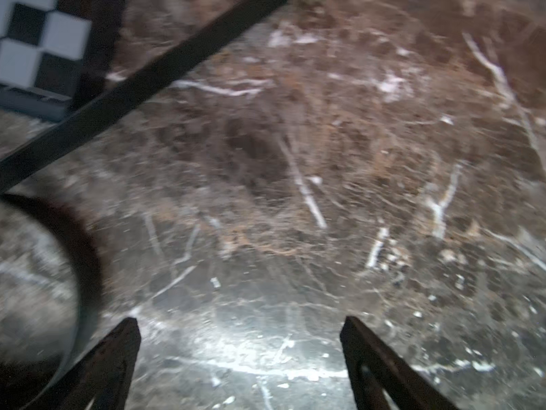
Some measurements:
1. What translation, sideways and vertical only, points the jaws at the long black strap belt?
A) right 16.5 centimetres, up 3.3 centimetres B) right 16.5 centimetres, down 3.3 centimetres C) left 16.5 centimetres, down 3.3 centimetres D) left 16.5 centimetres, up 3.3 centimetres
D)
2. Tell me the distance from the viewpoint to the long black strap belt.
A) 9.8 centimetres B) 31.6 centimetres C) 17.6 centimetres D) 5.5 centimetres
C)
